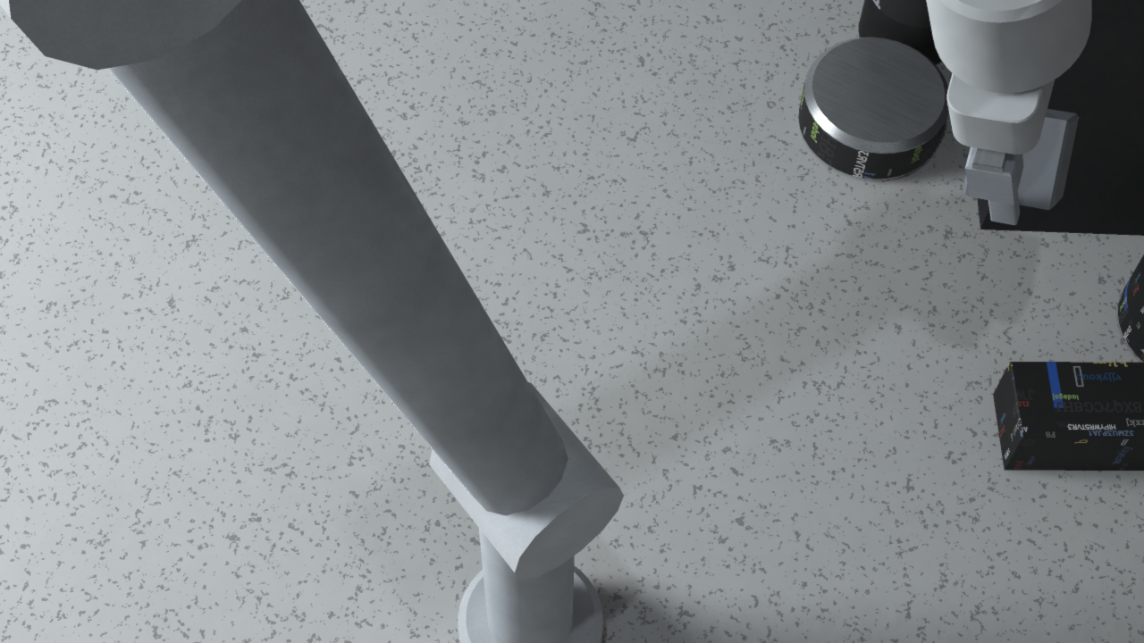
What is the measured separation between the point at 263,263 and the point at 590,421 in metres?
0.21

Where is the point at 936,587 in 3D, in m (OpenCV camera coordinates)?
(0.185, 0.135, 0.834)

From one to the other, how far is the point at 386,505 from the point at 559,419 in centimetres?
23.0

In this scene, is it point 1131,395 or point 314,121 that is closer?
point 314,121

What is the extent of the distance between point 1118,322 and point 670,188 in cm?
26.3

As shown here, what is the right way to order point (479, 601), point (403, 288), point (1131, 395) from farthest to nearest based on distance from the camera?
point (1131, 395), point (479, 601), point (403, 288)

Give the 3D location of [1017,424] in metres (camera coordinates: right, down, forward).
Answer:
(0.229, 0.053, 0.842)

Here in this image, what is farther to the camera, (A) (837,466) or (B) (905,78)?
(B) (905,78)

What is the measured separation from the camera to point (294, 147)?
358 mm

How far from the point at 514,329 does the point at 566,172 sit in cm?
11.0

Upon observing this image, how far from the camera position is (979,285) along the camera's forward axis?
0.93m

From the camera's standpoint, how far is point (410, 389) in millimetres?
492

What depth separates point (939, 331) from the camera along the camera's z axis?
910 mm

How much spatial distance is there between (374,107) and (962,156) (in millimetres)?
351

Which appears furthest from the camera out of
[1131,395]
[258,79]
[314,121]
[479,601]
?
[1131,395]

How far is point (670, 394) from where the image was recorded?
88.8cm

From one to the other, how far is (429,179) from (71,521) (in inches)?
10.99

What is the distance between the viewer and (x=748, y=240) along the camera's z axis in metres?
0.94

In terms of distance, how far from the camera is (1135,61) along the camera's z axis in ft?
2.66

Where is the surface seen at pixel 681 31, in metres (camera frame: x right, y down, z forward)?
(0.068, -0.180, 1.016)

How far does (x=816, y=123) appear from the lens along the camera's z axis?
94.5 cm

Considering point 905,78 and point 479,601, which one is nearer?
point 479,601

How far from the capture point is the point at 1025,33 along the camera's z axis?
575 millimetres
